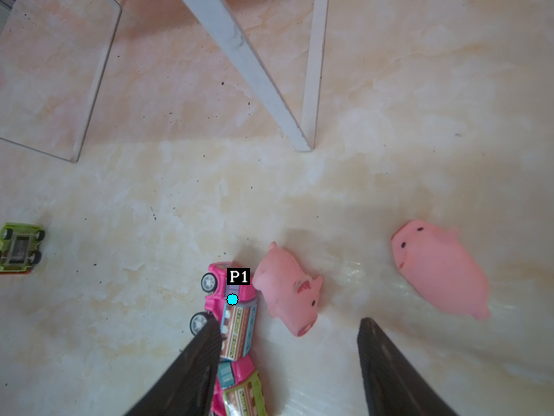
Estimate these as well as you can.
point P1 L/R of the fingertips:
Left.
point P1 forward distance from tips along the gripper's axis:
4 cm.
